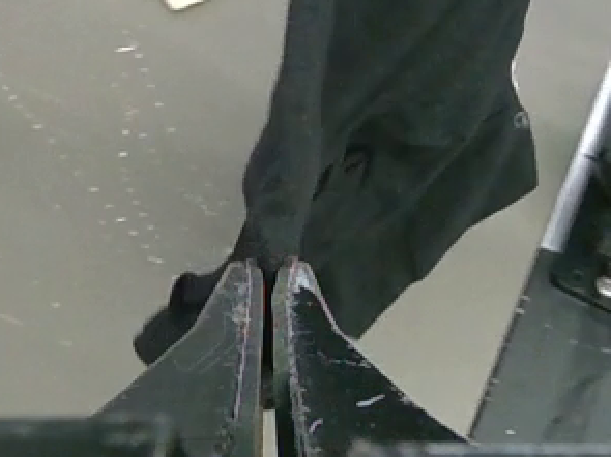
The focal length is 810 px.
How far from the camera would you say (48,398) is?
45.7cm

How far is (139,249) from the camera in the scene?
0.50 metres

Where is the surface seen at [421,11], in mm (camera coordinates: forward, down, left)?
(184, -50, -26)

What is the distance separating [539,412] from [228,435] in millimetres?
461

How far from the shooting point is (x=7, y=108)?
0.52 metres

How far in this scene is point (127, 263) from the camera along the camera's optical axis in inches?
19.45

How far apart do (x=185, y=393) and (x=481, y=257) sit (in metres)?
0.47

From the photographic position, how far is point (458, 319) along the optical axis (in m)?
0.52

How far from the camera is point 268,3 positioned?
0.58 metres

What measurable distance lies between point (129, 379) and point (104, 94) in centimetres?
19.2

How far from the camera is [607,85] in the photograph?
1.995 ft

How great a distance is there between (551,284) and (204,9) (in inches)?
12.03

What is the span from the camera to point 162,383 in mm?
90

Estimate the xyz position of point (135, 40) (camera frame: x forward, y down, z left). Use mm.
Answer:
(555, -132, 119)

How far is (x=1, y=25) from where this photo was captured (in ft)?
1.77

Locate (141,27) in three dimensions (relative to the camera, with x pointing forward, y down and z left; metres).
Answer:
(0.559, -0.142, 0.116)
